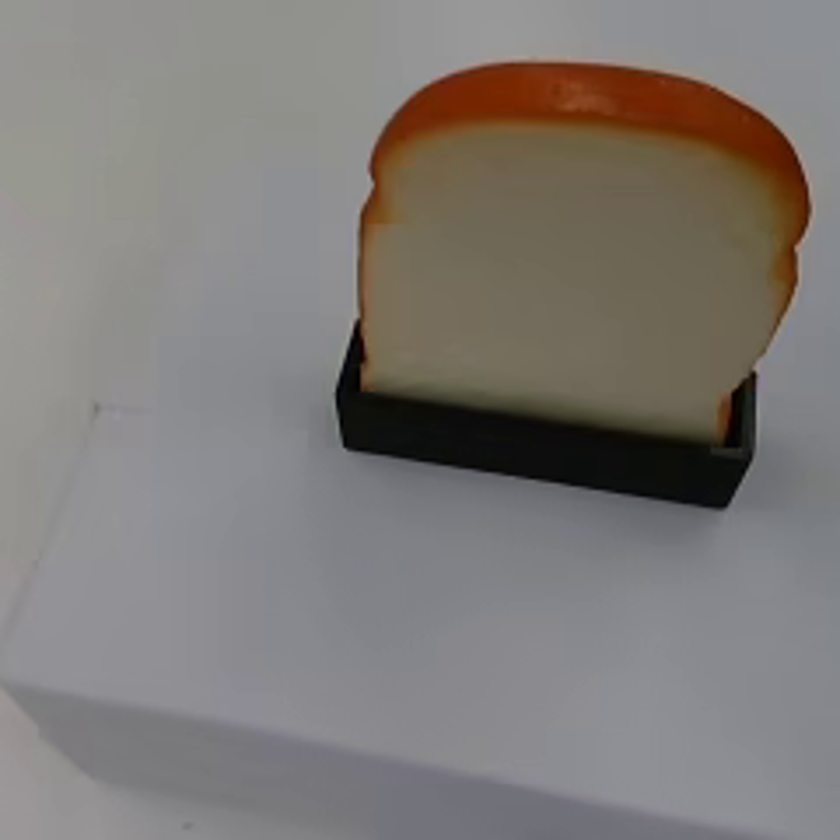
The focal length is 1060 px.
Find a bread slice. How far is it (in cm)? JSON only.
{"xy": [582, 229], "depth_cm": 25.6}
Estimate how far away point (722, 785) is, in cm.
28.4
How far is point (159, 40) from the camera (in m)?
0.598
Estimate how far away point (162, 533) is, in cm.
33.1
